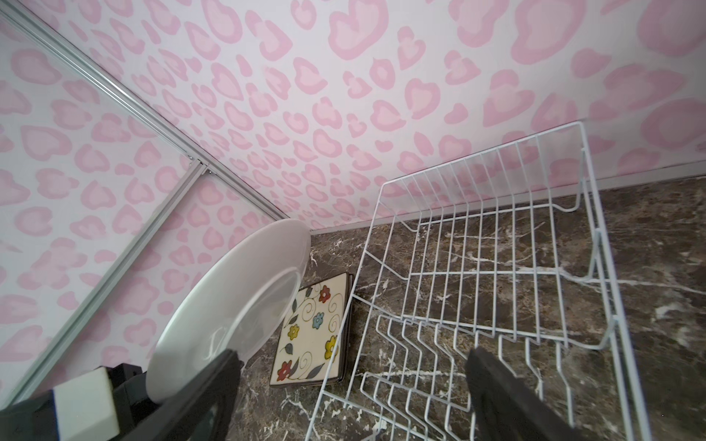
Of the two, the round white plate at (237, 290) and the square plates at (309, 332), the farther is the square plates.
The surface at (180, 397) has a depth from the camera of 69 mm.
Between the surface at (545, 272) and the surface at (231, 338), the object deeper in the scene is the surface at (545, 272).
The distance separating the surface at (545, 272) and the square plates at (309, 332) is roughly 464 mm.
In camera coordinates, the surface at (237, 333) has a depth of 218 mm.
